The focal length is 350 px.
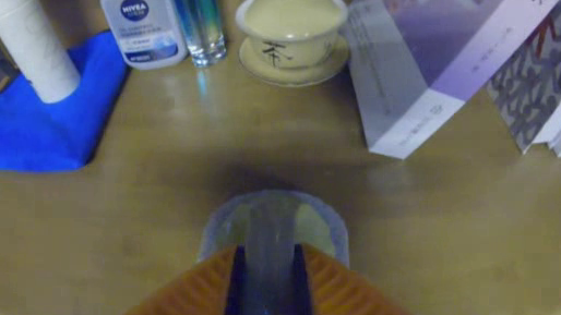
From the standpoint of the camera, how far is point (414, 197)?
0.626 feet

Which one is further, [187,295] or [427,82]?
[427,82]

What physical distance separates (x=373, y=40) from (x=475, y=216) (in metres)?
0.14

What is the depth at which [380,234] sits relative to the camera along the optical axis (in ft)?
0.59

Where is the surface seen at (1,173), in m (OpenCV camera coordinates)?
(-0.213, 0.025, 0.207)

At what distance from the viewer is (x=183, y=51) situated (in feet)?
0.88

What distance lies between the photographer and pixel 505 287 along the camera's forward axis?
0.15m

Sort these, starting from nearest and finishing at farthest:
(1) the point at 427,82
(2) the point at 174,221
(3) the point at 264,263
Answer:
(3) the point at 264,263 → (1) the point at 427,82 → (2) the point at 174,221

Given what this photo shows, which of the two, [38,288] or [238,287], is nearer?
[238,287]

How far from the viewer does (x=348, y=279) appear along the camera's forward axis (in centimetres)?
12.1

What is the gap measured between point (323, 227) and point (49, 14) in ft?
1.08

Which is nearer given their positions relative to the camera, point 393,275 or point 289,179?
point 393,275

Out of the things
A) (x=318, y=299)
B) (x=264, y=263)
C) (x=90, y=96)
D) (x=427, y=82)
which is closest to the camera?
(x=318, y=299)

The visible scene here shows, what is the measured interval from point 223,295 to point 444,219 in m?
0.13

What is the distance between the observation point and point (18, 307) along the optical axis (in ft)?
0.49

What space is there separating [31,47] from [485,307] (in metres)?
0.36

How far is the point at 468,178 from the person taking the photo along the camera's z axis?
0.20m

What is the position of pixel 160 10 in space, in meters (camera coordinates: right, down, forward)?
(-0.090, -0.124, 0.230)

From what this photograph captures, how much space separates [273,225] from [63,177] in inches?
6.11

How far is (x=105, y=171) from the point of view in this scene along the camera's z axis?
0.695ft

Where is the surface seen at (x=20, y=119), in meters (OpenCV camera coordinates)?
(-0.195, -0.024, 0.209)

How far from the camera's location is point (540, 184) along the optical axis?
0.605 ft

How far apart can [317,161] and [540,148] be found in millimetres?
164
